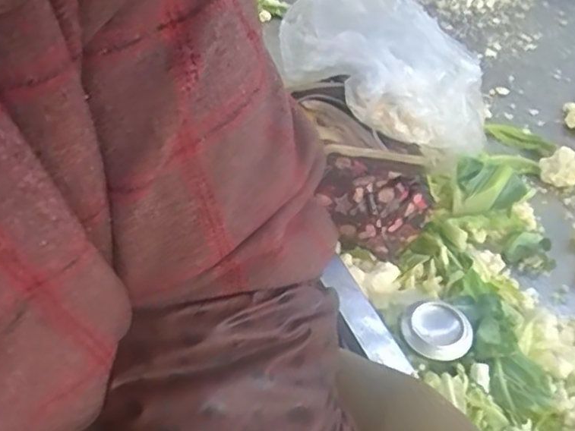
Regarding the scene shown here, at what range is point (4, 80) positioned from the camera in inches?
6.67

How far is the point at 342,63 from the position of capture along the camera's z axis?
723mm

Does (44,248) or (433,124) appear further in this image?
(433,124)

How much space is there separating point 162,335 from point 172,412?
3.5 cm

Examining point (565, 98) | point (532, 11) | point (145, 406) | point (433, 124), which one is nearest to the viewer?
point (145, 406)

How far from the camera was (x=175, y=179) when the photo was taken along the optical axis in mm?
246

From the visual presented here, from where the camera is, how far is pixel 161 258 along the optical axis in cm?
26.4

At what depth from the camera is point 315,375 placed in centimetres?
30.3

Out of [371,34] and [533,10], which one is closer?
[371,34]

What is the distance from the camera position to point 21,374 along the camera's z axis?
8.71 inches

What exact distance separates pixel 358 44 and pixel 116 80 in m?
0.533

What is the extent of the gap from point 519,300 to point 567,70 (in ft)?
2.064

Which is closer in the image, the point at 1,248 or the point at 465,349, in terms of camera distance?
the point at 1,248

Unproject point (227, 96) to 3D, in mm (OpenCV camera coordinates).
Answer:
(-24, -48, 245)

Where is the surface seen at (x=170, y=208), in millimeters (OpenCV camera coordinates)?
(-49, -3, 251)

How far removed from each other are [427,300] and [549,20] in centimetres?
88.9

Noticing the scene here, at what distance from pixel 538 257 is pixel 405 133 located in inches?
8.57

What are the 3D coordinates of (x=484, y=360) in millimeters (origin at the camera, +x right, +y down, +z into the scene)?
(178, 131, 547)

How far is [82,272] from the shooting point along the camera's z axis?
214mm

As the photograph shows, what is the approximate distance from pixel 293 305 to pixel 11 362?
134mm

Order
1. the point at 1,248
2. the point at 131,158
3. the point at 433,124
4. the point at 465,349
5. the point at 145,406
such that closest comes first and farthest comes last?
the point at 1,248 → the point at 131,158 → the point at 145,406 → the point at 465,349 → the point at 433,124

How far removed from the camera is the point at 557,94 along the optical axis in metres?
1.037

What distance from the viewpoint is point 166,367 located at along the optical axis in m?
0.287
